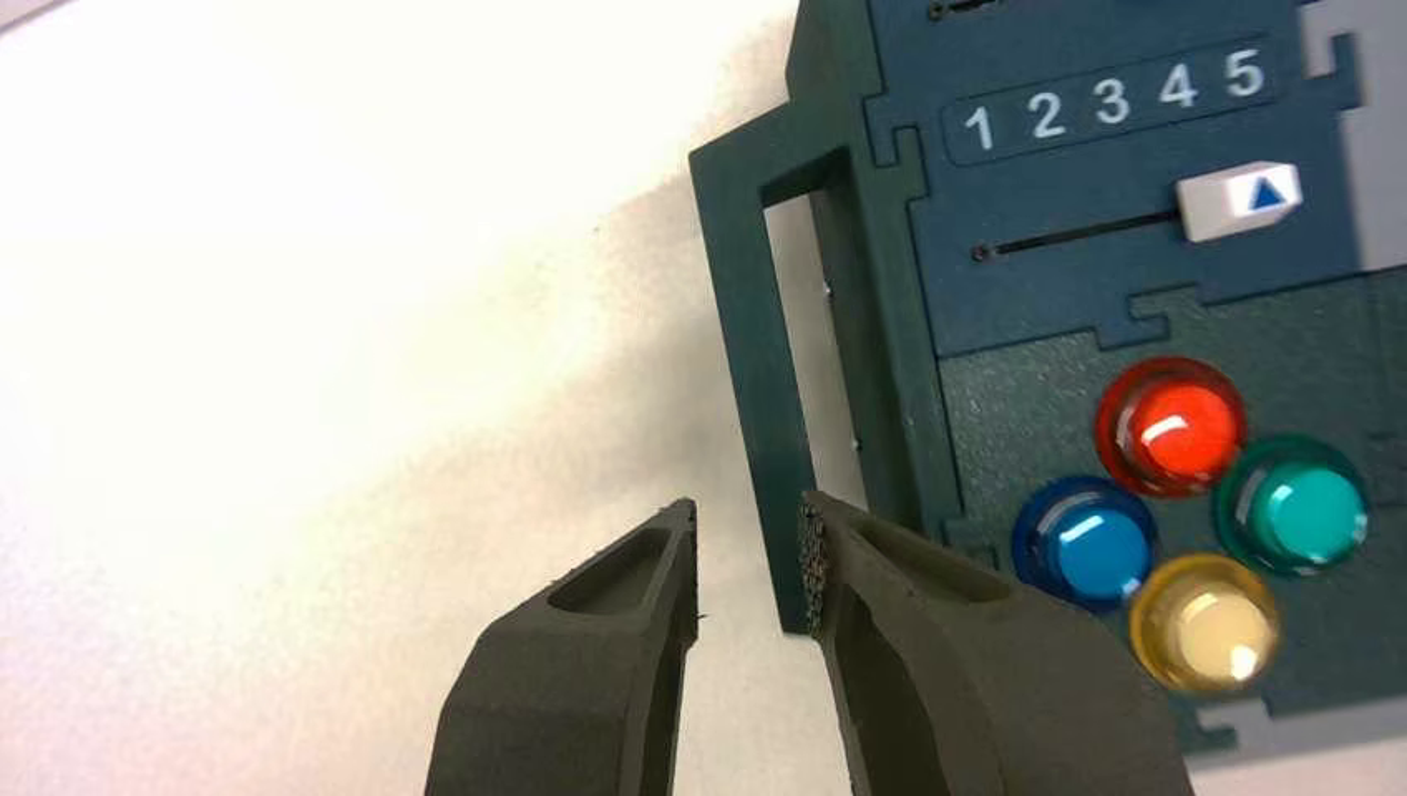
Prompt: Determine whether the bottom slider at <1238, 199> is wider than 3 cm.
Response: no

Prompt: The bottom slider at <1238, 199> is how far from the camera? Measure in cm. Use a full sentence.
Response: The bottom slider at <1238, 199> is at a depth of 15.0 cm.

